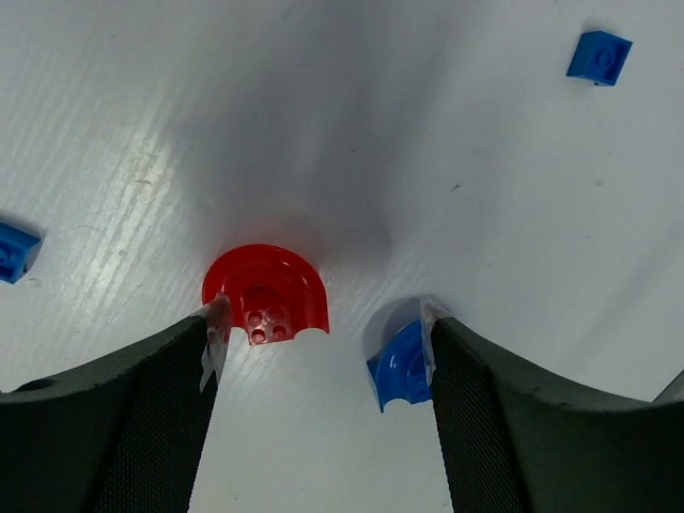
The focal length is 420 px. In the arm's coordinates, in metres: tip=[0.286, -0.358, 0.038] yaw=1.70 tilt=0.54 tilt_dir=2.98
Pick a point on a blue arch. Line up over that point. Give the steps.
Blue arch: at (400, 366)
Going straight down, the gripper lands at: (319, 293)
Offset right in the image ≈ 0.035 m
Offset up in the image ≈ -0.040 m
Image right, in the arm's axes = (cos(yaw), sin(yaw)) = (cos(1.70), sin(1.70)) = (-0.129, 0.992)
Image up, in the arm's axes = (-sin(yaw), cos(yaw)) = (-0.992, -0.129)
Move = offset right * image right + offset up * image up = 0.035 * (-0.129, 0.992) + (-0.040) * (-0.992, -0.129) = (0.035, 0.040) m
Goal = tip + move = (0.286, -0.358) + (0.035, 0.040) = (0.321, -0.318) m
Length of the move = sqrt(0.035^2 + 0.040^2) = 0.053 m
Lined up before moving (within 0.02 m)? 0.053 >= 0.02, so no
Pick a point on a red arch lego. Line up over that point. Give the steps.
Red arch lego: at (263, 307)
Going straight down, the gripper lands at: (319, 293)
Offset right in the image ≈ -0.022 m
Offset up in the image ≈ -0.004 m
Image right, in the arm's axes = (cos(yaw), sin(yaw)) = (cos(1.70), sin(1.70)) = (-0.129, 0.992)
Image up, in the arm's axes = (-sin(yaw), cos(yaw)) = (-0.992, -0.129)
Move = offset right * image right + offset up * image up = -0.022 * (-0.129, 0.992) + (-0.004) * (-0.992, -0.129) = (0.007, -0.021) m
Goal = tip + move = (0.286, -0.358) + (0.007, -0.021) = (0.293, -0.379) m
Length of the move = sqrt(0.007^2 + (-0.021)^2) = 0.022 m
Lined up before moving (within 0.02 m)? 0.022 >= 0.02, so no
